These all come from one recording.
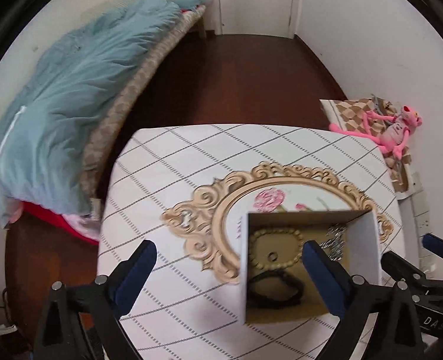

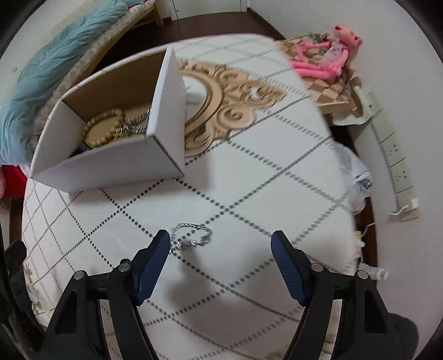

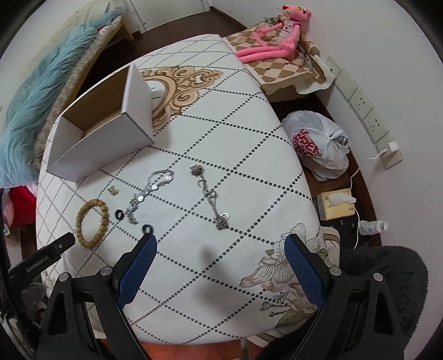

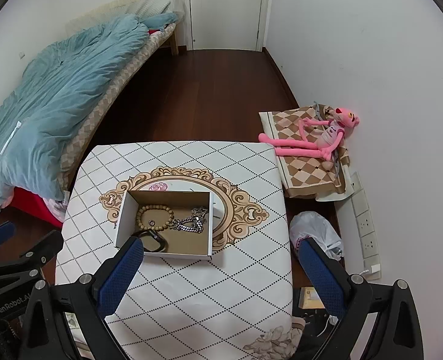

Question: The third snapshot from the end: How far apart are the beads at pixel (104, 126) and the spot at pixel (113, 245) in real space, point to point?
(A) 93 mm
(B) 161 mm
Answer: B

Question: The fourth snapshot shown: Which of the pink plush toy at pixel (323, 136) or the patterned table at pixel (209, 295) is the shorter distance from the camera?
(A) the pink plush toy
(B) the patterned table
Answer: B

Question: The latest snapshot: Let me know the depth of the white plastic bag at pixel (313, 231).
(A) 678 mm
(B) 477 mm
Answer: A

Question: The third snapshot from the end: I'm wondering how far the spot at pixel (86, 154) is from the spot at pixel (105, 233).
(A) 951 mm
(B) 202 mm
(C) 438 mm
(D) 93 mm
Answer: D

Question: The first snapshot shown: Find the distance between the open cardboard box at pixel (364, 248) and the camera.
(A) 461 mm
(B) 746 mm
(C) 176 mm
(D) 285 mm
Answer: C

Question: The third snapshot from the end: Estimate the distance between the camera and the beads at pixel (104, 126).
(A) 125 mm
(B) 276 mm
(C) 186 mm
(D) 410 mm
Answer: C

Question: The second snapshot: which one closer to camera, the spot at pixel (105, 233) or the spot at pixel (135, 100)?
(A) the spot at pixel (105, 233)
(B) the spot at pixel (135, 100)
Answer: A

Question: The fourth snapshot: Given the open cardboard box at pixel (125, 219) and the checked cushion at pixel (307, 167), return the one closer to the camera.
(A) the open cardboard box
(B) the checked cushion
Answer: A

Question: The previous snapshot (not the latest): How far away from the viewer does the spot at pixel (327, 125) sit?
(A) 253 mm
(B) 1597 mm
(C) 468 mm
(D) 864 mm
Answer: C

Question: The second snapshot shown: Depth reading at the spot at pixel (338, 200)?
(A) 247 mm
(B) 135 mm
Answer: B

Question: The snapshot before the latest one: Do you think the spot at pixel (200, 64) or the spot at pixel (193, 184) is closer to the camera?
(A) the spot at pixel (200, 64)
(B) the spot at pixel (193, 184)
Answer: B

